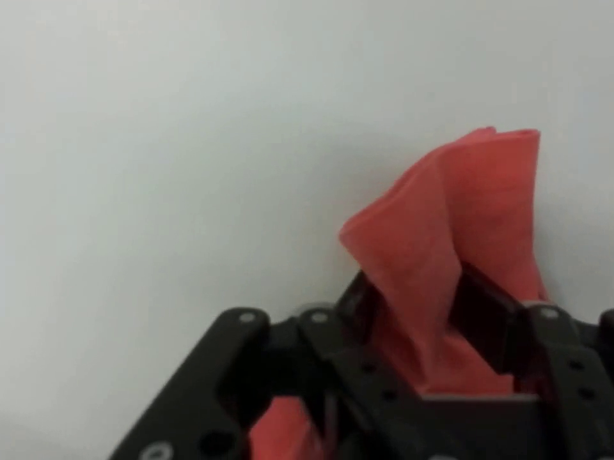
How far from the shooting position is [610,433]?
0.07 metres

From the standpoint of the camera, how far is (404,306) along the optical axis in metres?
0.14

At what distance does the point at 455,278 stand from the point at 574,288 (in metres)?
0.06

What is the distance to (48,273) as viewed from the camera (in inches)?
6.07

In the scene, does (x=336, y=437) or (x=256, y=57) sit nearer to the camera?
(x=336, y=437)

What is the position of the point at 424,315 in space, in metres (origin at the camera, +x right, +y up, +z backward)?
(0.036, -0.026, -0.143)

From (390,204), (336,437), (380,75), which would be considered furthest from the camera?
(380,75)

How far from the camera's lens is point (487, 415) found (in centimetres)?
9.0

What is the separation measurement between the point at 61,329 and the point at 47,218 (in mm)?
38

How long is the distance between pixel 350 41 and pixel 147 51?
6.3cm

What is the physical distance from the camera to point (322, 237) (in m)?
0.16

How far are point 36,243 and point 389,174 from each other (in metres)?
0.12

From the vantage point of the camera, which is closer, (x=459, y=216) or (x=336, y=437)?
(x=336, y=437)

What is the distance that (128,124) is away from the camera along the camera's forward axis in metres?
0.15

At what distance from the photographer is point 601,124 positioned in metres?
0.17

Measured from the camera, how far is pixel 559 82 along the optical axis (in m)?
0.16

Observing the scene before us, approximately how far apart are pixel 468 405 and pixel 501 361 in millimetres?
19

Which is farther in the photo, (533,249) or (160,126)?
(533,249)

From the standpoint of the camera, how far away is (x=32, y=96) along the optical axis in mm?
142

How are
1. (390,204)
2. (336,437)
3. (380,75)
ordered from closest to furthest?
(336,437)
(390,204)
(380,75)

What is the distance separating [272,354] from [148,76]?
0.309 feet

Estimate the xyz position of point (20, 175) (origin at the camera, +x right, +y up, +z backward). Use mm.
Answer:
(-87, 17, -146)

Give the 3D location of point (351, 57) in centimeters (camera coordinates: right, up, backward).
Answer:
(1.4, 5.6, -15.1)
